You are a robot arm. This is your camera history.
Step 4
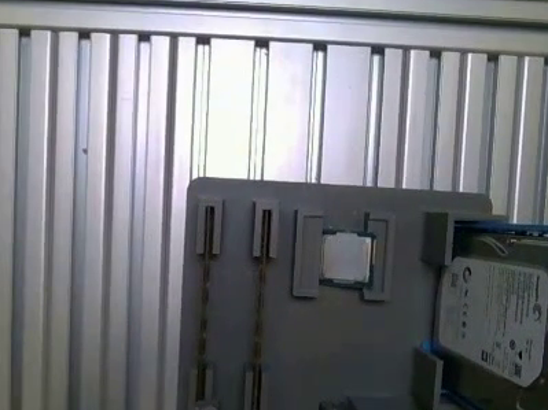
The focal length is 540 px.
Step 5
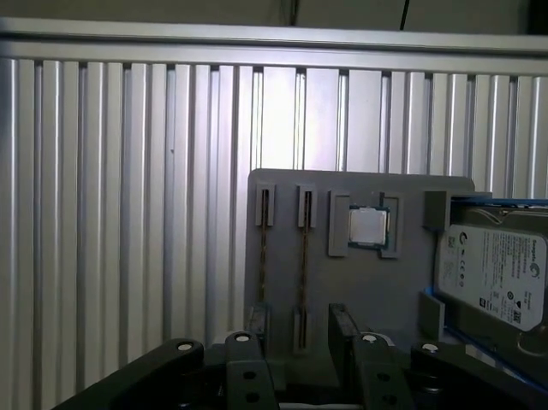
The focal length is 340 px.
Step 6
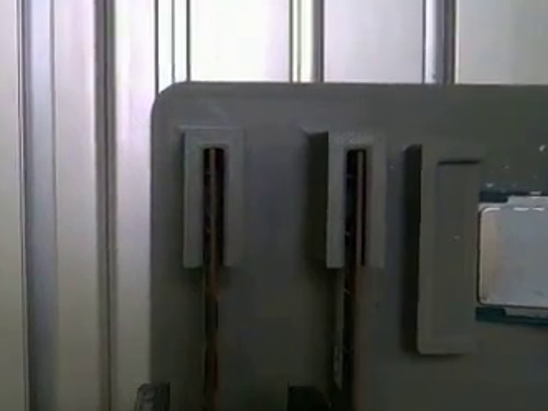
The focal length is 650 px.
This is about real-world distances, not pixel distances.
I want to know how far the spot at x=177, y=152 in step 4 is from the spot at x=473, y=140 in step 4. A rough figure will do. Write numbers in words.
twenty centimetres
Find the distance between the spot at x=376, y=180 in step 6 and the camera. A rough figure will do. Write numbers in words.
seventeen centimetres
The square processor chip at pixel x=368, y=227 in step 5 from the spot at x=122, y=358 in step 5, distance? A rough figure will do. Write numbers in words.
twenty-six centimetres
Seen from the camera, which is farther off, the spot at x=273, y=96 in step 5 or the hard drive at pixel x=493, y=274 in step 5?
the spot at x=273, y=96 in step 5
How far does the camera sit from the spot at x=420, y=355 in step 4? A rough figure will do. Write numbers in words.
thirty-six centimetres
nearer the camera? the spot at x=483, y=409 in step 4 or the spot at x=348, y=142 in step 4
the spot at x=483, y=409 in step 4
